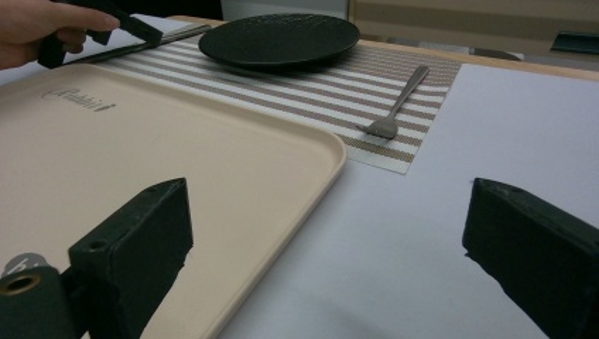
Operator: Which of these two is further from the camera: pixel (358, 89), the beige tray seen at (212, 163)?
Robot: pixel (358, 89)
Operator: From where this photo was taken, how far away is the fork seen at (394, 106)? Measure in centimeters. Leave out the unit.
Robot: 28.4
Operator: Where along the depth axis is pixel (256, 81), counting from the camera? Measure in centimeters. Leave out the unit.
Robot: 34.4
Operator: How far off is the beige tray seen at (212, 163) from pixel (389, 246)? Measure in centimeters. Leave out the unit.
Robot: 13.8
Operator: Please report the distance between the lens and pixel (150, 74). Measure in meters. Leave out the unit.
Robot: 0.374
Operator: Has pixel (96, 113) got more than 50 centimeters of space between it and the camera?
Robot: no
